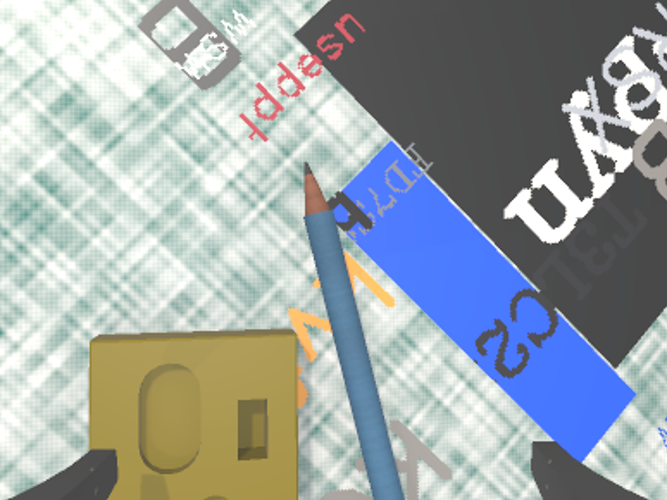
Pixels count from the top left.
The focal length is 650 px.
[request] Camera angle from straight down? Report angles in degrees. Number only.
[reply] 10
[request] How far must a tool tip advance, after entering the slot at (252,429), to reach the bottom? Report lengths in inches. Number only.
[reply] 0.4
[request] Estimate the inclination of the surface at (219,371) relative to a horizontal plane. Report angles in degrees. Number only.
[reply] 0
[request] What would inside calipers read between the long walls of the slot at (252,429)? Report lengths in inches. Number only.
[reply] 0.3
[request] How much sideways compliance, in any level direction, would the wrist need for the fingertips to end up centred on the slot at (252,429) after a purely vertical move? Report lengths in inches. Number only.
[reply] 0.5
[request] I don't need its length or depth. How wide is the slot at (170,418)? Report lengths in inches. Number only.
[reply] 0.5
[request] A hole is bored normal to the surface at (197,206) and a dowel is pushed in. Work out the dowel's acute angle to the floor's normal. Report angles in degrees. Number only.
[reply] 0
